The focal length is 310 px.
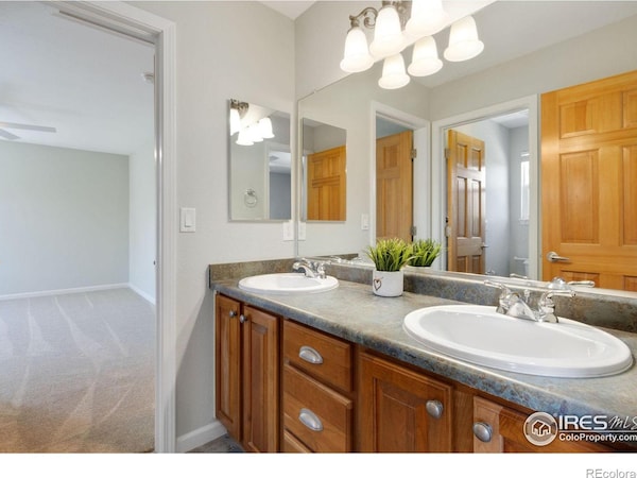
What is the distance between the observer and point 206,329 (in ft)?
5.41

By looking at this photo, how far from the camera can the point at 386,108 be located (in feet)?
5.03

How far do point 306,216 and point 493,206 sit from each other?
1.10 m

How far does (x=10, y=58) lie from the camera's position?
2300mm

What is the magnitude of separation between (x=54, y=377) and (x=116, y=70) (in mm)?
2416

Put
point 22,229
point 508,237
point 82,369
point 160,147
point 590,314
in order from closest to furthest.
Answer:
point 590,314
point 508,237
point 160,147
point 82,369
point 22,229

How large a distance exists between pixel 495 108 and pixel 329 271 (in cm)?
108

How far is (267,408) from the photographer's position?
1264 millimetres

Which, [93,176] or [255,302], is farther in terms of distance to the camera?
[93,176]

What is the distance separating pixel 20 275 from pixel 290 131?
5.33 meters

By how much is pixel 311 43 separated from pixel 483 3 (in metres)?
0.99

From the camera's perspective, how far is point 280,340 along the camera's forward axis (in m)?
1.20

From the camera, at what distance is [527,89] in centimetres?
109

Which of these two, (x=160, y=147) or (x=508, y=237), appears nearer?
(x=508, y=237)

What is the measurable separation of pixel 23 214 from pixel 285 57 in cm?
520

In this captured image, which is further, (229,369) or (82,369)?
(82,369)

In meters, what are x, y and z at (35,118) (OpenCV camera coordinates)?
(-3.31, -1.40, 3.63)

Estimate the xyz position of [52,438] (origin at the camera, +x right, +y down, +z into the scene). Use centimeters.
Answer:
(-140, 105, 164)

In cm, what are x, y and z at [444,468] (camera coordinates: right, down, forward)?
(26, 47, 65)

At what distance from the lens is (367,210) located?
5.54 feet

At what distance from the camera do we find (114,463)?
76 centimetres

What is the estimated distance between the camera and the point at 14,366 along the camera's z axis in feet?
8.04

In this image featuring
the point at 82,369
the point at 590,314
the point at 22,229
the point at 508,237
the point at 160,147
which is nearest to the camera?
the point at 590,314
